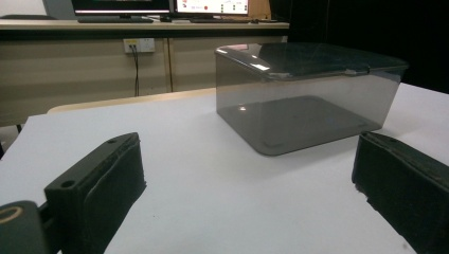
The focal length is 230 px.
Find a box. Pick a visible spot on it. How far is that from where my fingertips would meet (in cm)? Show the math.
Where the fingertips would meet: pixel (244, 142), depth ≈ 11.4 cm
Box: pixel (304, 95), depth ≈ 25.3 cm
Forward = object depth − fingertip depth = 25.3 − 11.4 = 13.9 cm
Right of the fingertips ≈ 7.8 cm
Down from the fingertips ≈ -4.2 cm
Straight-line distance = √(forward² + right² + down²) = √(13.9² + 7.8² + (-4.2)²) = 16.5 cm
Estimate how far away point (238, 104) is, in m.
0.304
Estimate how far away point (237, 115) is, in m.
0.314
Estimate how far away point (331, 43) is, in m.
1.437
